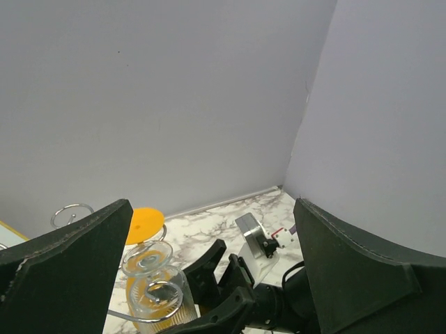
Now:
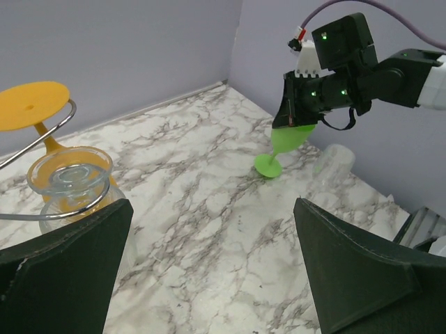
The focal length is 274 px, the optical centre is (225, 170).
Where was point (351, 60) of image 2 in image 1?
moved
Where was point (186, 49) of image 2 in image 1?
[248, 160]
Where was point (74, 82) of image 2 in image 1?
[157, 184]
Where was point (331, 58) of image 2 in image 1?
moved
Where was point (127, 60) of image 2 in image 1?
[200, 169]
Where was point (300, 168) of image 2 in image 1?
hidden
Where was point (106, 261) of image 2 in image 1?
on the gripper
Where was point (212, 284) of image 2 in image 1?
out of view
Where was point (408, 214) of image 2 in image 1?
out of view
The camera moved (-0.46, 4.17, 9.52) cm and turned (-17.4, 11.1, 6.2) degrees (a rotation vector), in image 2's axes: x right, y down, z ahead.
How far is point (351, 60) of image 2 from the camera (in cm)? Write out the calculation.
In image 1: it moved, so can't triangulate
Depth ≈ 38.4 cm
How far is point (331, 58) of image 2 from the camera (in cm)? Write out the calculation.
In image 1: it moved, so can't triangulate
Depth ≈ 40.0 cm
